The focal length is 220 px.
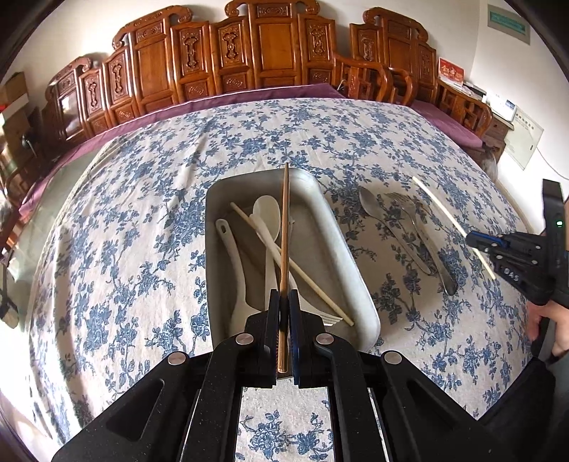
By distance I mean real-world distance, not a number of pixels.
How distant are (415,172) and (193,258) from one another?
39.6cm

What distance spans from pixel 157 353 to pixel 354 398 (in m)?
0.205

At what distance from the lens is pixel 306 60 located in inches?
35.70

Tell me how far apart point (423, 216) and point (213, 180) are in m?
0.326

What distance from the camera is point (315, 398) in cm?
15.3

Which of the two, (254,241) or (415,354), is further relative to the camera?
(254,241)

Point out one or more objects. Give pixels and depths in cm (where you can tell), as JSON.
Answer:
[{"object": "brown chopstick", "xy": [283, 227]}, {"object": "floral tablecloth", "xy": [125, 231], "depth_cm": 26.4}, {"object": "metal tray", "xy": [341, 249], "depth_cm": 19.3}]

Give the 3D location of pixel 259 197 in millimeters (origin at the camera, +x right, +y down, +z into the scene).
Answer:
(-31, -55, 264)

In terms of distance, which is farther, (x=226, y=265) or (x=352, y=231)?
(x=352, y=231)

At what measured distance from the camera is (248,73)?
3.033 ft

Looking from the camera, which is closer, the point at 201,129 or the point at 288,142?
the point at 288,142

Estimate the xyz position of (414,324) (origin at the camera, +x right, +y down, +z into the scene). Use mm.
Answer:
(136, 87, 188)

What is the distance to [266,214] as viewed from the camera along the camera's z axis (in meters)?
0.252

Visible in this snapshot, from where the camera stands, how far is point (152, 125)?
0.495 metres

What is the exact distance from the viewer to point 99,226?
27.3 centimetres

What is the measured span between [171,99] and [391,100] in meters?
1.152

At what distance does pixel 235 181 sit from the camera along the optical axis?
0.798 ft

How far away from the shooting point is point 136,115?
921mm
